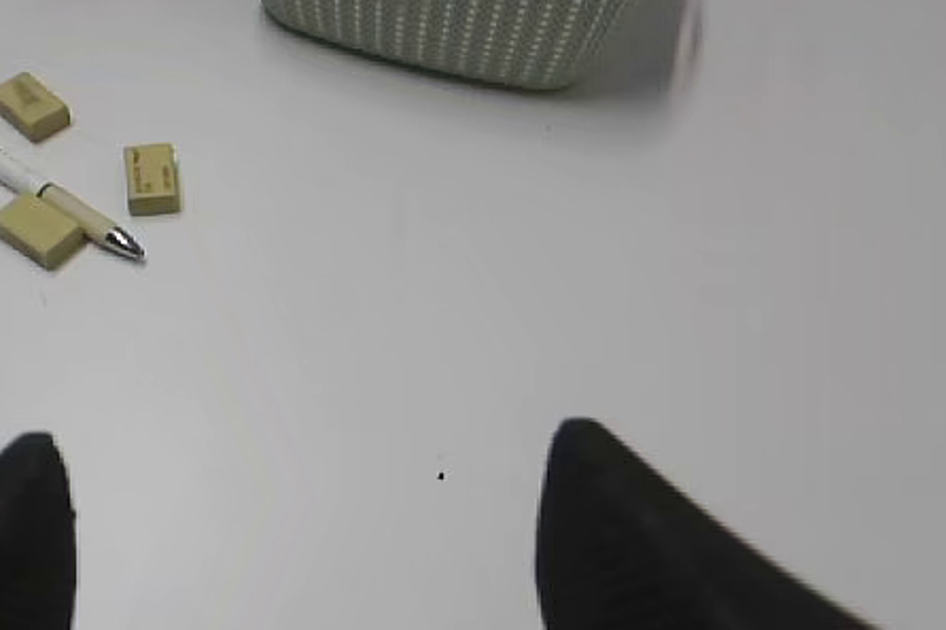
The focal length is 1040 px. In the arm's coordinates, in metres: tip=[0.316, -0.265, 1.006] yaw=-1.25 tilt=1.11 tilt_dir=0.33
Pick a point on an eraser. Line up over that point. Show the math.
Eraser: pixel (24, 100)
Where the gripper would land: below the image
Offset right in the image ≈ -0.126 m
Offset up in the image ≈ 0.312 m
Image right, in the arm's axes = (cos(yaw), sin(yaw)) = (cos(-1.25), sin(-1.25)) = (0.315, -0.949)
Image up, in the arm's axes = (-sin(yaw), cos(yaw)) = (0.949, 0.315)
Move = offset right × image right + offset up × image up = -0.126 × (0.315, -0.949) + 0.312 × (0.949, 0.315) = (0.256, 0.218) m
Goal = tip + move = (0.316, -0.265) + (0.256, 0.218) = (0.572, -0.047) m
Length of the move = √(0.256² + 0.218²) = 0.336 m
Already lined up (within 0.02 m)? 0.336 ≥ 0.02, so no
